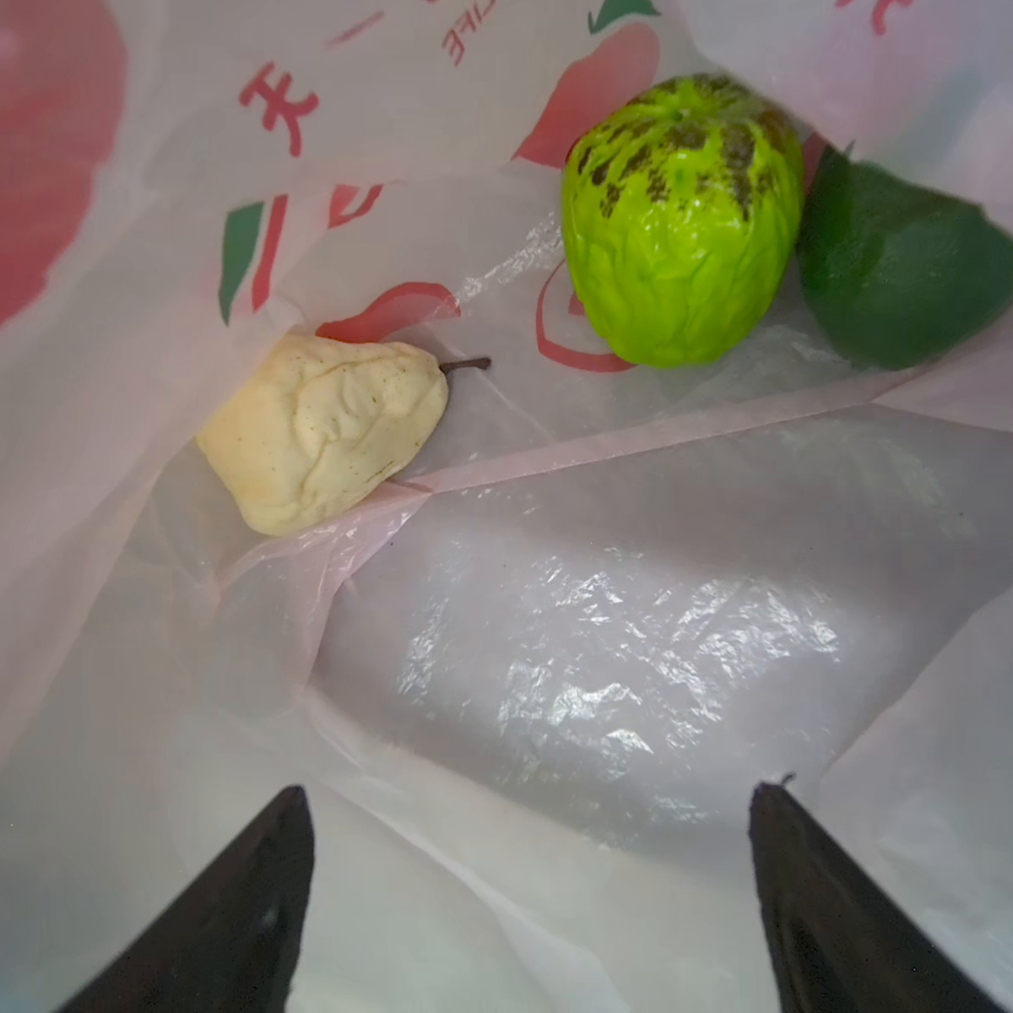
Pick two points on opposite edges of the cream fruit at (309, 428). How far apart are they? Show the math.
Actual span ≈ 8.4 cm
Edge pixels: (228, 491), (415, 347)
Span in the image = √((415 - 228)² + (491 - 347)²) = 236 px
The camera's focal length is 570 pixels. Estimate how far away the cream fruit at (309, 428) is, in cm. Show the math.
Depth = focal length · actual span / span in the image = 570 · 8.4 / 236 = 20.3 cm
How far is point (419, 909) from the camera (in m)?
0.233
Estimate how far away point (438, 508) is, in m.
0.234
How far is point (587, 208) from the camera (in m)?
0.154
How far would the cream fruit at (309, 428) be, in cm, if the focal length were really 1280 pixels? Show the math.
Depth = focal length · actual span / span in the image = 1280 · 8.4 / 236 = 45.6 cm
